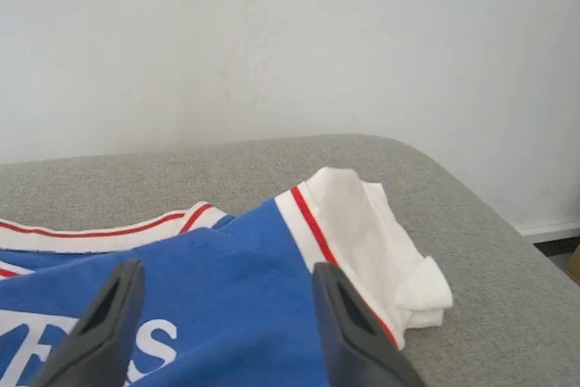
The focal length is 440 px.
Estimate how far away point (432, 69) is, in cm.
51.9
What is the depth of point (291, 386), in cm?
18.7
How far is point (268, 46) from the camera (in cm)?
46.5
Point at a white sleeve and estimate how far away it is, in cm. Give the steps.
Pixel: (344, 226)
Edge pixels: (310, 179), (415, 326)
Size in pixels = √((415 - 310)² + (326 - 179)²) = 181 px
True size ≈ 9.5 cm
Distance = focal length × true size / size in pixels = 440 × 9.5 / 181 = 23.1 cm
